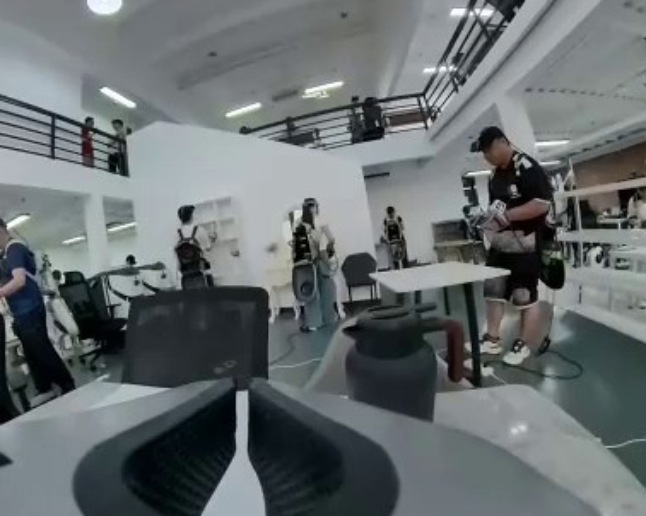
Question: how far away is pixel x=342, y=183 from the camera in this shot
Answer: 3.58 m

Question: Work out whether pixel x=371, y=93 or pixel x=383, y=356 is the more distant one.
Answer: pixel x=371, y=93

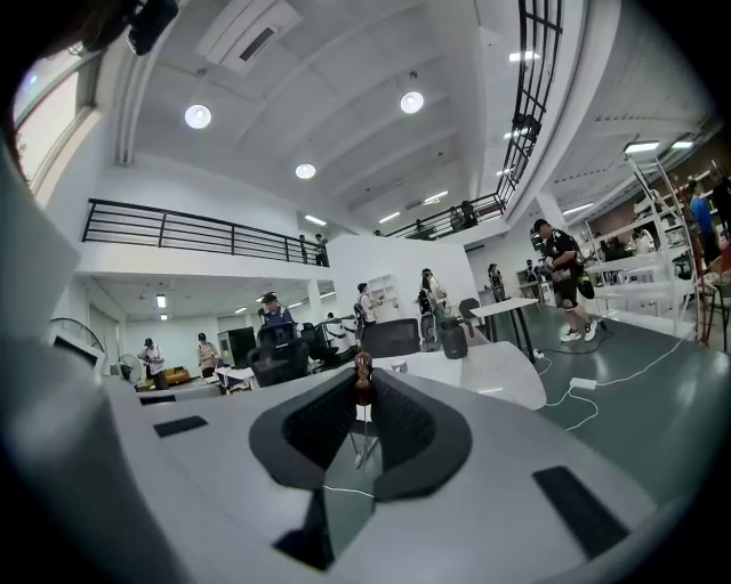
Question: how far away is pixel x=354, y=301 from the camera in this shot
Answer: 4.93 m

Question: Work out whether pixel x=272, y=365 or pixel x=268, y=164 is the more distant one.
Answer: pixel x=268, y=164

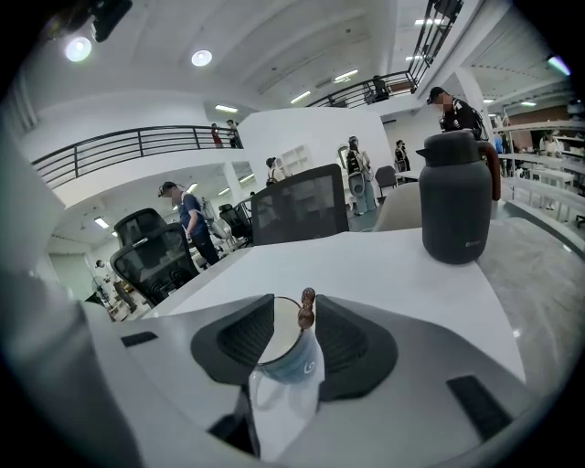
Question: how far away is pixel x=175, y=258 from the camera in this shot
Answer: 0.69 m

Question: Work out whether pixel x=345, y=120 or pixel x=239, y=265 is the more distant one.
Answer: pixel x=345, y=120

